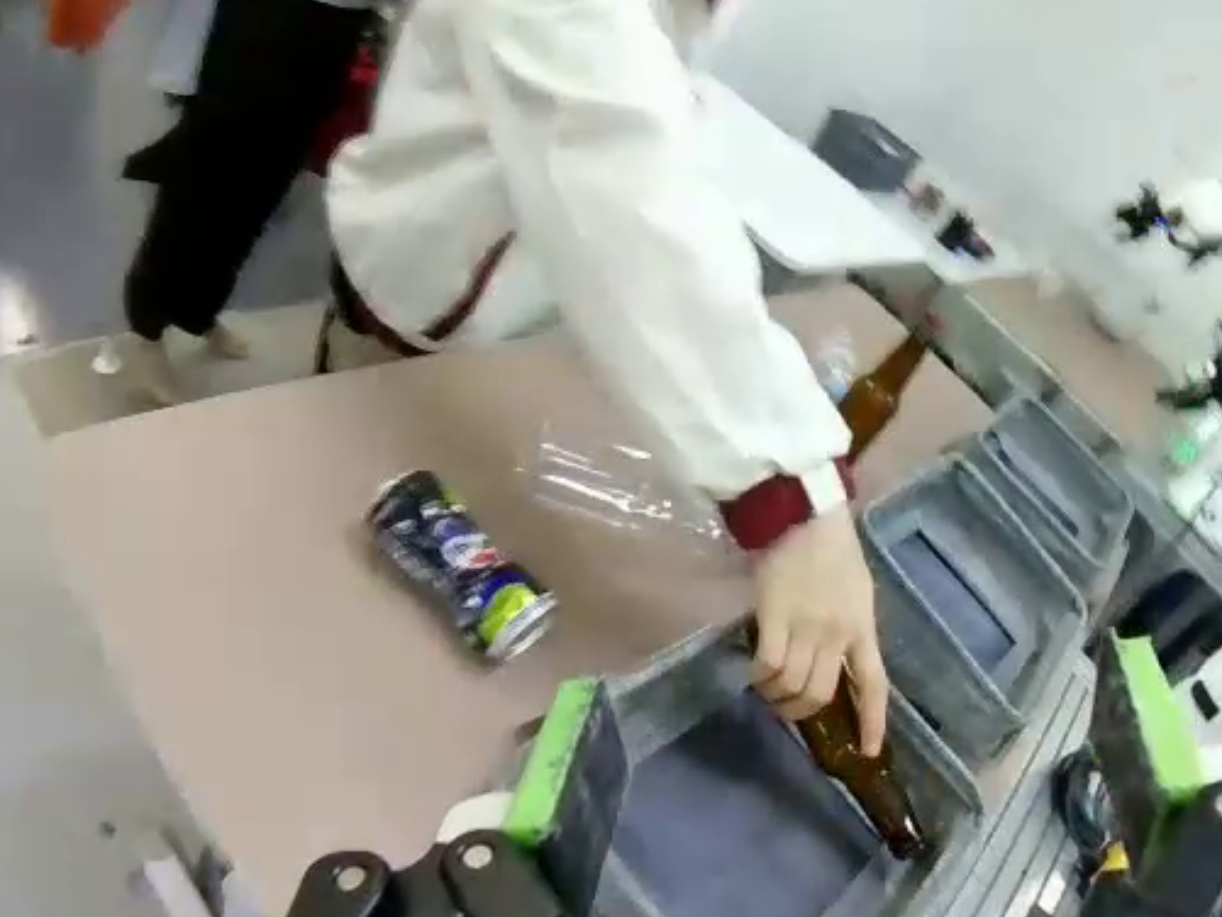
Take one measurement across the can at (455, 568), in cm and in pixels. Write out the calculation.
Actual size ≈ 5.2 cm
Endpoints: (430, 594), (487, 537)
Apparent size = √((487 - 430)² + (594 - 537)²) = 81 px
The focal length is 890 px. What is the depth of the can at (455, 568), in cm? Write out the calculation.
Depth = focal length × actual size / apparent size = 890 × 5.2 / 81 = 57.1 cm
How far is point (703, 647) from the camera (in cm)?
54.6
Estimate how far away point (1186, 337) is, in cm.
265.8
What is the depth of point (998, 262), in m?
2.424
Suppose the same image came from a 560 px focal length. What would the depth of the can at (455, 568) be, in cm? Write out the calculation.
Depth = focal length × actual size / apparent size = 560 × 5.2 / 81 = 36.0 cm
